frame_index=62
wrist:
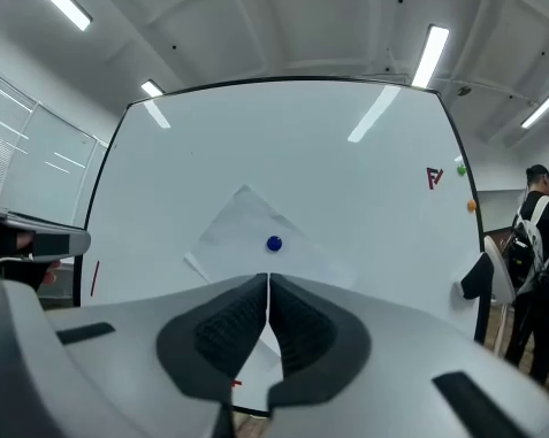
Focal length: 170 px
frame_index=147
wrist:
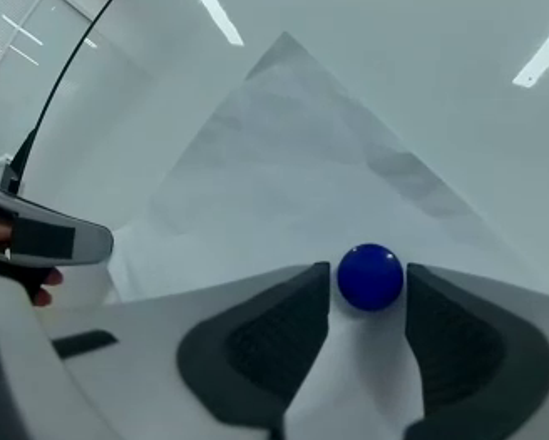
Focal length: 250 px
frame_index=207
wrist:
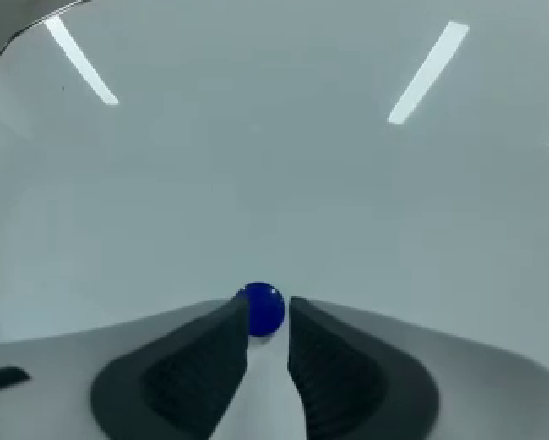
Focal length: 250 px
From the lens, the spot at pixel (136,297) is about 0.157 m away.
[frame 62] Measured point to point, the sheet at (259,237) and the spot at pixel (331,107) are 0.395 m apart.
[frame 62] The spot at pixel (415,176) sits 0.353 m from the camera.
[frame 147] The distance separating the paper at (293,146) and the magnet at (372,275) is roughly 0.081 m.
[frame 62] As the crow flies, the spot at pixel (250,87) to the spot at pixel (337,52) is 2.540 m.
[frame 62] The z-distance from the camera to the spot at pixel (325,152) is 0.387 m.
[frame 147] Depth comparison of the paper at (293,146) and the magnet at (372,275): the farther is the paper.
